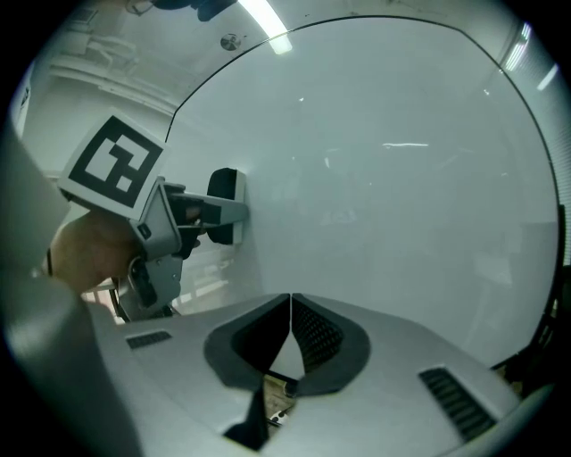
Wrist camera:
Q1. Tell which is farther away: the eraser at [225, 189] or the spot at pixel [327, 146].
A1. eraser at [225, 189]

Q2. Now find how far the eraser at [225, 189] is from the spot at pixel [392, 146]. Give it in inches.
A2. 8.5

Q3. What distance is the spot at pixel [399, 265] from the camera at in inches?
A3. 4.5

